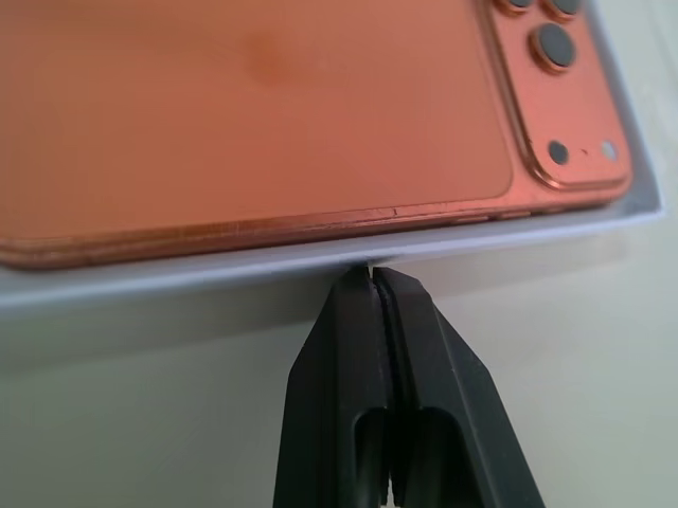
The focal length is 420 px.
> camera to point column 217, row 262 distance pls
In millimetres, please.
76 millimeters
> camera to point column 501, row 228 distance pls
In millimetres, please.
106 millimeters
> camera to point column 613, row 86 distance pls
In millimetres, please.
141 millimeters
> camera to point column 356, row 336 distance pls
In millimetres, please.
67 millimeters
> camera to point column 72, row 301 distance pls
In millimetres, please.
70 millimeters
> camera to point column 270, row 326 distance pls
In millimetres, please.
86 millimeters
